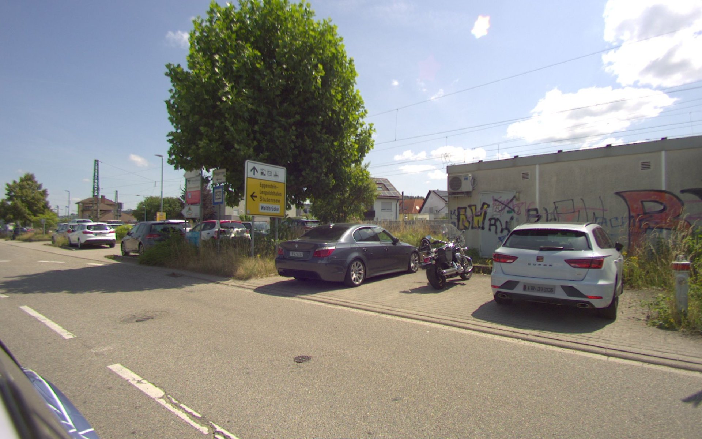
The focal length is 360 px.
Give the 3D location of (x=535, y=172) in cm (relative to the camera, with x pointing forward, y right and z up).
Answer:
(1151, 600, 140)

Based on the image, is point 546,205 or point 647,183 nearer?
point 647,183

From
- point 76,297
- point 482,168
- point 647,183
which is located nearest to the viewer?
point 76,297

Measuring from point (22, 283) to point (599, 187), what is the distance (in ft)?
51.4

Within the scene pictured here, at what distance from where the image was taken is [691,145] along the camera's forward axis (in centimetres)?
909

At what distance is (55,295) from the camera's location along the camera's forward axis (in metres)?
7.70

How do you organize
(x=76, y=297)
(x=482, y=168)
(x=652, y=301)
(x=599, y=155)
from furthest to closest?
(x=482, y=168), (x=599, y=155), (x=76, y=297), (x=652, y=301)

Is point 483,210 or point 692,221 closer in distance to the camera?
point 692,221

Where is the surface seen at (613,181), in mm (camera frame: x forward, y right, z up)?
(10193, 7486, 1003)

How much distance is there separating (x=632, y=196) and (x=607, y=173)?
0.87 metres

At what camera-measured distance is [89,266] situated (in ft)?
42.8

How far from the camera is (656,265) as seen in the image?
26.7 ft

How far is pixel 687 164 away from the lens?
9152mm

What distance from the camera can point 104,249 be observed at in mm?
21810

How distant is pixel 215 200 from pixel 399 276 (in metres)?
6.13

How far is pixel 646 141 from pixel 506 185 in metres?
3.72

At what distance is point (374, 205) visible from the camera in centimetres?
1868

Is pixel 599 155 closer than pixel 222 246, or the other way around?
pixel 599 155

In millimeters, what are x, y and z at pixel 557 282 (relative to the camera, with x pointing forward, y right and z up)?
(5072, 2950, -867)

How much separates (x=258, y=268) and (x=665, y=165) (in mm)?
10923

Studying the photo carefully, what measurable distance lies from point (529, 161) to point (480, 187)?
1721 millimetres

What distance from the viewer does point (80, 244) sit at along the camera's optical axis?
20713 millimetres

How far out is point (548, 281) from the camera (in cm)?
513
